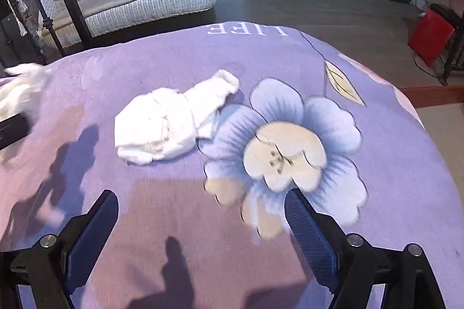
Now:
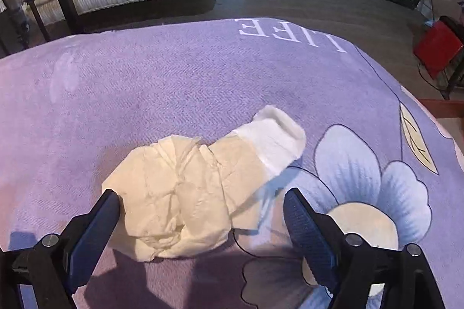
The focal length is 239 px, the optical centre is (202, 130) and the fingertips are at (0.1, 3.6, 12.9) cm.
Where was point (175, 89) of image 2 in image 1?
[164, 69]
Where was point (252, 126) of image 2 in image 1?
[208, 81]
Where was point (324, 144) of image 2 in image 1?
[257, 89]
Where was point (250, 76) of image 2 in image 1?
[211, 57]
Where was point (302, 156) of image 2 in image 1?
[241, 97]
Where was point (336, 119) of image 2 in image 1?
[267, 74]
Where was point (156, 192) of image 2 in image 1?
[153, 116]
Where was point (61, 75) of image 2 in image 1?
[89, 70]
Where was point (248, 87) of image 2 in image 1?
[208, 63]
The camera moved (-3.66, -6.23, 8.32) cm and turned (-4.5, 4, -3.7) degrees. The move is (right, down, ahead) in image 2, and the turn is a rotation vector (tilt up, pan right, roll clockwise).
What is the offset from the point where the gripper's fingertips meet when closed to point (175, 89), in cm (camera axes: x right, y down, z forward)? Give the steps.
Match in image 1: (164, 69)
Lens distortion: too large to triangulate
Depth by eye ≈ 16.8 cm
Right of the camera = (x - centre x) · depth / focal length = (175 - 202) · 16.8 / 239 = -1.9 cm
Down from the camera = (y - centre y) · depth / focal length = (89 - 130) · 16.8 / 239 = -2.9 cm
From the fingertips = (right, down, depth) - fingertips = (-1.9, -2.9, 16.8) - (0.1, 3.6, 12.9) = (-2.0, -6.5, 3.9) cm
Between the fingers? no
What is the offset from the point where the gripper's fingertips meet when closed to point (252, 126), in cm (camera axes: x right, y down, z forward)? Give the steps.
Match in image 1: (208, 81)
Lens distortion: small
Corrected for the turn = (208, 81) rotated by (4.5, -4, 3.7) degrees = (195, 61)
Disparity in y = 61 - 126 = -65 px
Pixels from centre = 61 - 130 = -69 px
Depth = (focal length · move down - pixels from centre · move ahead) / disparity = (239 · (-6.23) - (-69) · 8.32) / (-65) = (-1488.97 - (-574.08)) / (-65) = -914.89 / (-65) = 14.1 cm
Right of the camera = (x - centre x) · depth / focal length = (252 - 202) · 14.1 / 239 = 2.9 cm
Down from the camera = (y - centre y) · depth / focal length = (126 - 130) · 14.1 / 239 = -0.2 cm
From the fingertips = (right, down, depth) - fingertips = (2.9, -0.2, 14.1) - (0.1, 3.6, 12.9) = (2.8, -3.8, 1.2) cm
Between the fingers? no
